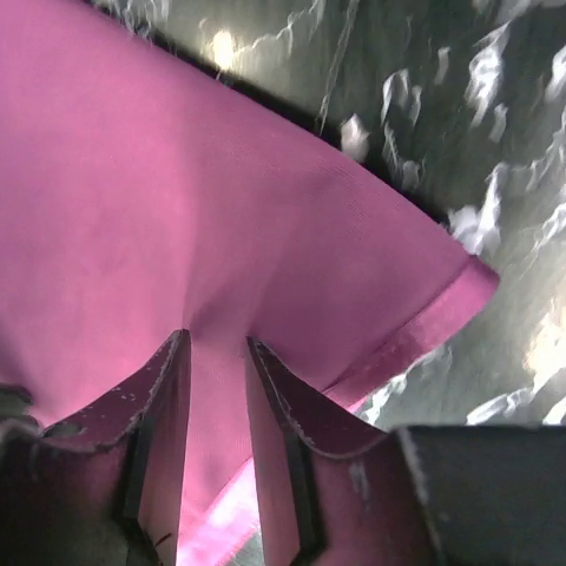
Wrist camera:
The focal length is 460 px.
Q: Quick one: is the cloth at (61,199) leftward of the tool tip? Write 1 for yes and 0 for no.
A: 1
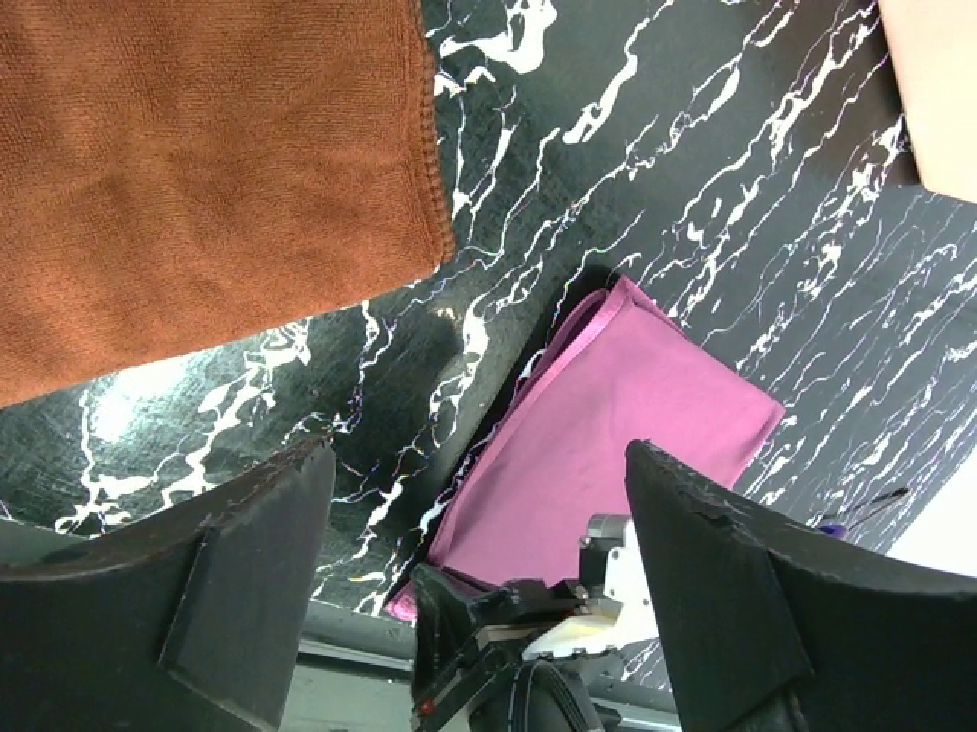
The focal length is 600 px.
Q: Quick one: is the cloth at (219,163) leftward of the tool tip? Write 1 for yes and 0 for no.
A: 1
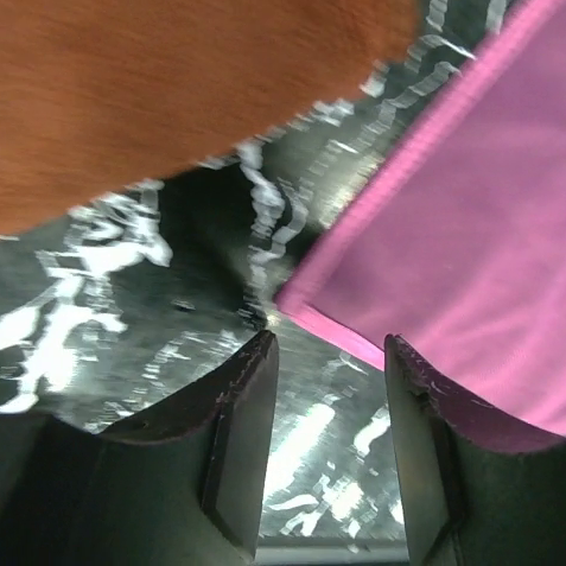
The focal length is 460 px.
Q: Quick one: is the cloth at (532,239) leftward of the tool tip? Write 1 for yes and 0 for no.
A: 0
